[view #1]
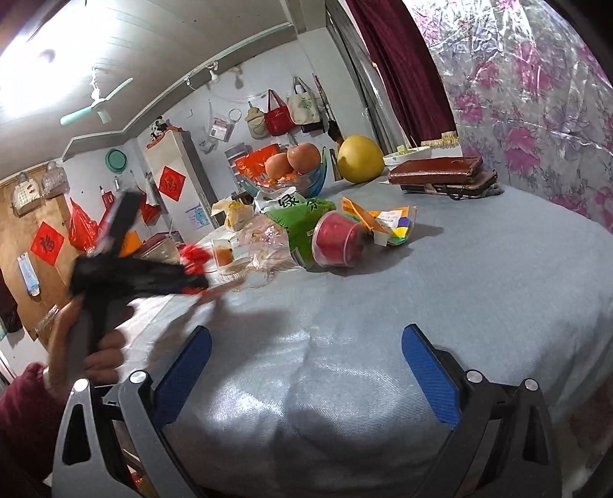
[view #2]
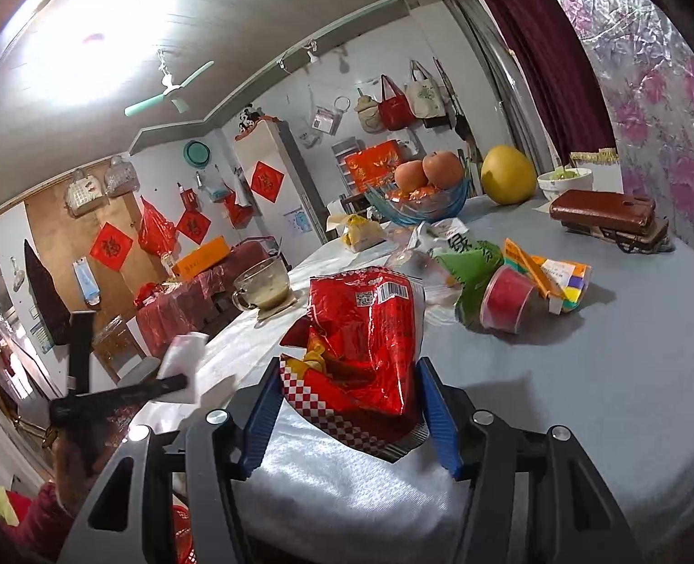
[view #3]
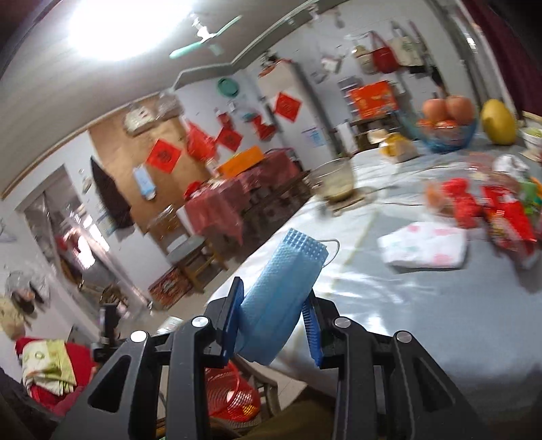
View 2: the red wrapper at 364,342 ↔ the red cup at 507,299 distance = 12.8 centimetres.
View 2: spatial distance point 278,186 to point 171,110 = 132.9 centimetres.
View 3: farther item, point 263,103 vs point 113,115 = Point 263,103.
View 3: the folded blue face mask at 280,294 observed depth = 10.4 centimetres.
